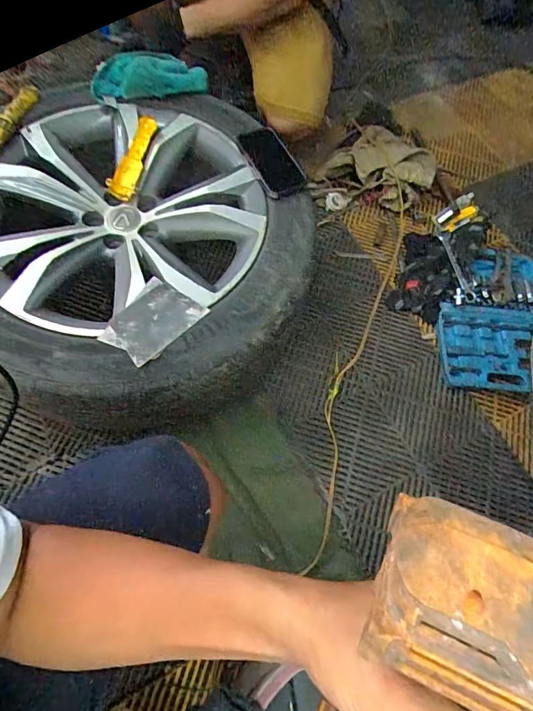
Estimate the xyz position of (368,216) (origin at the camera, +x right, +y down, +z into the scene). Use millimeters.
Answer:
(273, -372, 1150)

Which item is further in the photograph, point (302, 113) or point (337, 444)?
point (302, 113)

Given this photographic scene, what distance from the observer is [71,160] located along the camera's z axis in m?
0.83

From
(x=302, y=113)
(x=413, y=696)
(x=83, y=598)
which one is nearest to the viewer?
(x=413, y=696)

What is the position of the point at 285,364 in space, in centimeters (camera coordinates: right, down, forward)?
(4.2, 2.1, 93.9)

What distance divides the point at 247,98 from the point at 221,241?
458 millimetres

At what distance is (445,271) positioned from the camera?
1049mm

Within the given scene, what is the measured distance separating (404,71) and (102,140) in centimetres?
96.2

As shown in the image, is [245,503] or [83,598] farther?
[245,503]

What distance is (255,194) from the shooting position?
829mm

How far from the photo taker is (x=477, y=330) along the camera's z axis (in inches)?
40.21

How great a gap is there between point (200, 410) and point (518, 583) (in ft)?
1.99

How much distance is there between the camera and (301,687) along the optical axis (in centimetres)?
62.6

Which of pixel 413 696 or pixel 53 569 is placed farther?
pixel 53 569

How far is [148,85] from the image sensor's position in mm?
851

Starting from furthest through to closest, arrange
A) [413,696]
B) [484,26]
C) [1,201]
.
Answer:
[484,26] → [1,201] → [413,696]

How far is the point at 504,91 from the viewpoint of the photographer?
5.215 feet

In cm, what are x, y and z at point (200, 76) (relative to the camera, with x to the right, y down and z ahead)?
(-12.5, -52.6, 80.9)

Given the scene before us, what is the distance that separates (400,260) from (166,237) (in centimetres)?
60.9

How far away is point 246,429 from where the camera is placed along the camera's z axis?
0.82 meters

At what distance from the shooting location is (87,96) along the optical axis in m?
0.86

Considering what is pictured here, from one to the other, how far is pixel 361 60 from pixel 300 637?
1202 millimetres

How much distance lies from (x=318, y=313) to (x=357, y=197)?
0.37 m
